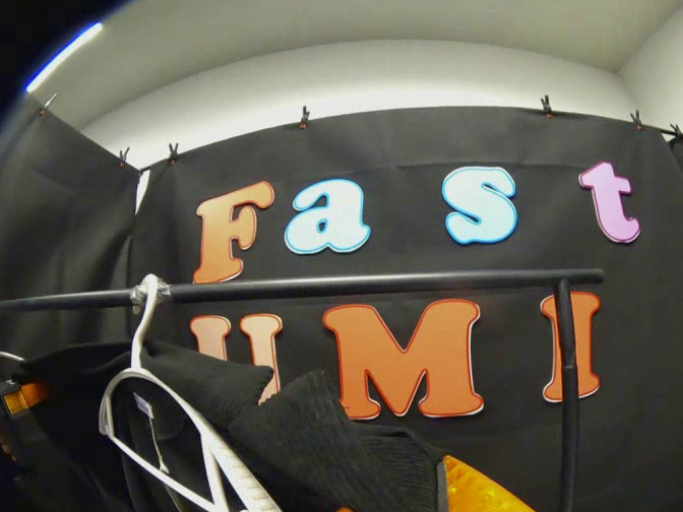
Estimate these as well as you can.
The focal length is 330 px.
From the camera's point of view, is the spot at x=368, y=254 more than 70cm away?
[A] Yes
[B] No
Answer: [A] Yes
What depth does the camera see the spot at x=392, y=120 at?
[A] 107cm
[B] 166cm
[C] 258cm
[D] 400cm
Answer: [A] 107cm
How far is the spot at x=360, y=61 from me, looking through this camera?
[A] 156cm
[B] 92cm
Answer: [A] 156cm
Does the spot at x=590, y=353 lie beyond 40cm of the camera?
[A] Yes
[B] No
Answer: [A] Yes
Please report the distance between the lens and the spot at x=653, y=411.
[A] 49cm
[B] 23cm
Answer: [A] 49cm
Determine whether the spot at x=543, y=238 is positioned at a distance of less than 40cm from the camera.
[A] Yes
[B] No
Answer: [B] No
